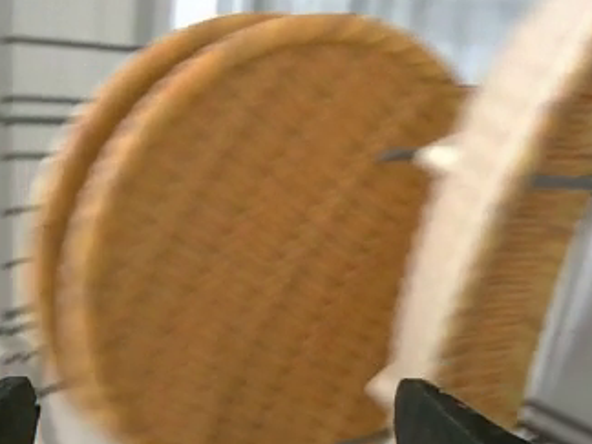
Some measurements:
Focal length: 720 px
Q: What distance is the surface at x=223, y=99 from the camera at?
1) 12.8 cm
2) 22.2 cm
A: 2)
Q: Let me know the depth of the surface at x=326, y=229.
1) 26.2 cm
2) 17.1 cm
3) 11.2 cm
4) 40.1 cm
A: 1)
Q: Is the surface at x=231, y=406 more in the foreground than the surface at x=46, y=227?
1) No
2) Yes
A: 1)
Q: I need to know: is the surface at x=408, y=148 over 20 cm from the camera?
1) Yes
2) No
A: 1)
Q: Determine whether the surface at x=181, y=430 or the surface at x=30, y=437 is closer to the camera.
1) the surface at x=181, y=430
2) the surface at x=30, y=437
A: 2)
Q: Please estimate how far the surface at x=326, y=229 lies from the surface at x=408, y=148.
1) 4.3 cm
2) 2.3 cm
A: 1)
